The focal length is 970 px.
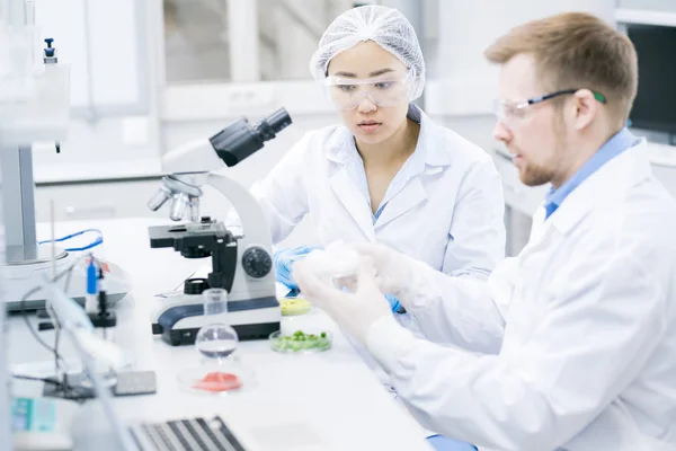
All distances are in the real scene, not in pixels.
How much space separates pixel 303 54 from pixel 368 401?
3423 millimetres

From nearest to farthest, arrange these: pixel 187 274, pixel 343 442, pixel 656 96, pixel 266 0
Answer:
pixel 343 442
pixel 187 274
pixel 656 96
pixel 266 0

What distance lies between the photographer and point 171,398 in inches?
61.5

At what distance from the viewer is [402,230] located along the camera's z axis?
7.77 ft

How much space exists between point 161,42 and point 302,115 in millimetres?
722

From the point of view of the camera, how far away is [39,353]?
5.54ft

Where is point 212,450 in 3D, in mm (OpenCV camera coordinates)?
(-175, 313, 1345)

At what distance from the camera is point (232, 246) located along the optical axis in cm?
189

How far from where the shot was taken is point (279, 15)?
4.79 meters

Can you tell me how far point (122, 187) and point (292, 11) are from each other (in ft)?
4.70

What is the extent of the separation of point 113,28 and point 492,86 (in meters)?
1.65

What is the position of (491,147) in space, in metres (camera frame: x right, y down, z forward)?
(0.69, -0.35, 4.31)

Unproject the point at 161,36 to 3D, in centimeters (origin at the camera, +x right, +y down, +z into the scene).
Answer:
(-80, -86, 440)

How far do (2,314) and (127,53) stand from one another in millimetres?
3230

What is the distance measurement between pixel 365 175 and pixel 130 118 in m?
2.11

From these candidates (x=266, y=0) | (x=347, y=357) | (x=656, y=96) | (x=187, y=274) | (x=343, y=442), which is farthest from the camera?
(x=266, y=0)

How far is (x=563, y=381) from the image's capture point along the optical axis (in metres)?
1.43

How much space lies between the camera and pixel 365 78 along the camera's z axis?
7.62 ft

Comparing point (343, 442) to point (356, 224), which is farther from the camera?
point (356, 224)

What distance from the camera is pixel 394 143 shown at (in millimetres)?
2451

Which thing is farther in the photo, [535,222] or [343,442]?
[535,222]

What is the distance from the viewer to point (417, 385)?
1547 millimetres
